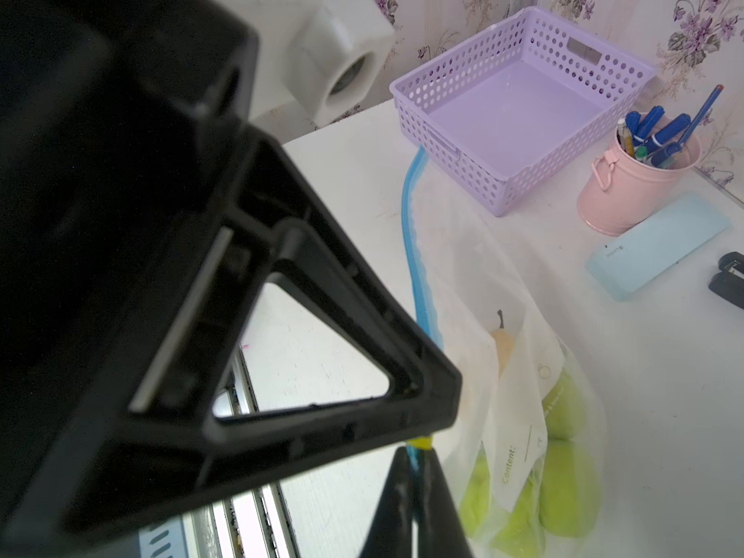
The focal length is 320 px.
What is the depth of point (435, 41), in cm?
63.5
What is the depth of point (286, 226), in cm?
6.8
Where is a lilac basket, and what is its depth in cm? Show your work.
Location: (519, 97)
Endpoints: (433, 160), (591, 35)
Span in the image = sqrt((591 - 433)**2 + (160 - 35)**2) = 201 px
Physical span ~ 34.7 cm
Distance = focal length * physical span / span in the image = 320 * 34.7 / 201 = 55.2 cm
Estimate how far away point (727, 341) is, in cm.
38.2
